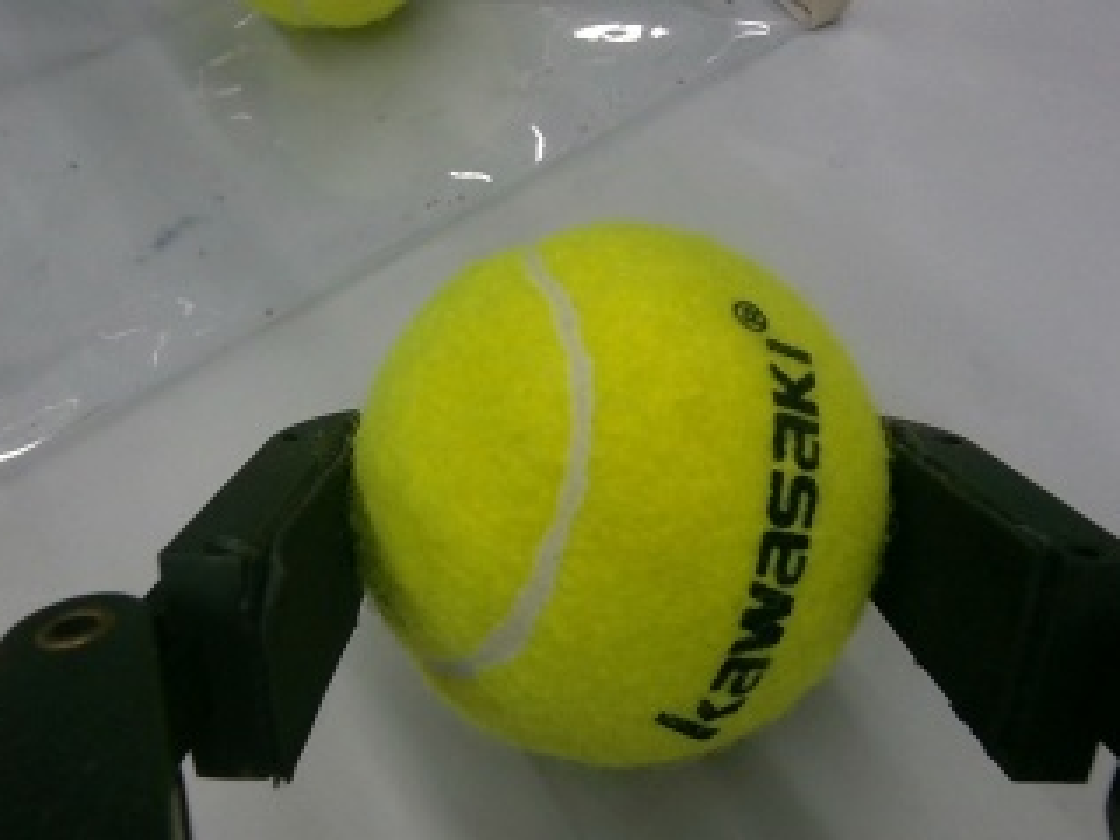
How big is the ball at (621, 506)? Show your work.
Actual size: about 5.8 cm
Edge pixels: (621, 225), (621, 764)
Apparent size = 764 - 225 = 539 px
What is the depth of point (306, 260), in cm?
16.3
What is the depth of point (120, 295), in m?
0.163
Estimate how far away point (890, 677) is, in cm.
11.8
